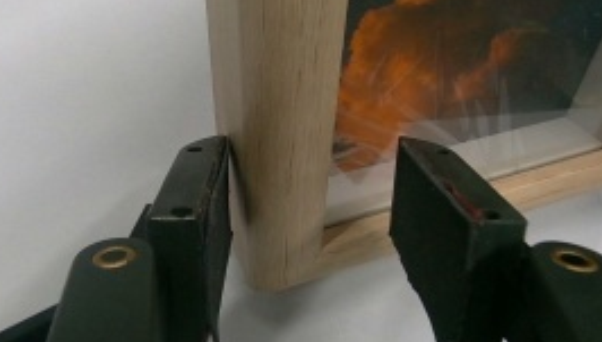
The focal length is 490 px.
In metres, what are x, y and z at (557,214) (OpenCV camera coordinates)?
(0.082, 0.014, 0.164)

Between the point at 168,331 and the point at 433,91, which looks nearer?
the point at 168,331

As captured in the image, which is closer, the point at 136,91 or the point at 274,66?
the point at 274,66

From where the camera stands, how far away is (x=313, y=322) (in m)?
0.131

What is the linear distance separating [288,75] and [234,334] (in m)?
0.076

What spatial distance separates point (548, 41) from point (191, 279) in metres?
0.086

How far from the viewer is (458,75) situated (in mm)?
100

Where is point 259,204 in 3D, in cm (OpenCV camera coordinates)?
(-0.8, 0.6, 9.1)

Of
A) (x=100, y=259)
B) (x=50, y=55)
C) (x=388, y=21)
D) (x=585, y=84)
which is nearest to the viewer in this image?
(x=100, y=259)

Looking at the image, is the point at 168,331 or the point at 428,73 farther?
the point at 428,73

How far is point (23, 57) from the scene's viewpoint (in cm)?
14.3

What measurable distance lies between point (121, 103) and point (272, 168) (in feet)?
0.260

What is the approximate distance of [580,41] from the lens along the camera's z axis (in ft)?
0.351

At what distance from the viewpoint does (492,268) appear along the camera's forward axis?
0.070 meters

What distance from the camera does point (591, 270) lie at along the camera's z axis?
6.5 cm

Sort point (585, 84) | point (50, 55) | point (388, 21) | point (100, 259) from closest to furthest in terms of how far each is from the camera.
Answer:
1. point (100, 259)
2. point (388, 21)
3. point (585, 84)
4. point (50, 55)

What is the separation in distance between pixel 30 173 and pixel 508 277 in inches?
4.68

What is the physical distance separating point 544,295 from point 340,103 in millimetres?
46

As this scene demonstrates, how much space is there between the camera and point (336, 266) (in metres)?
0.110

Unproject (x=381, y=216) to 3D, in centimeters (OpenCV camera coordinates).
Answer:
(1.8, 1.0, 11.4)

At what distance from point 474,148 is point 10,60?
13.4cm

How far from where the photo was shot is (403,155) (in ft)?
0.300

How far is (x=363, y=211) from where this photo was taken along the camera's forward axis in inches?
4.39
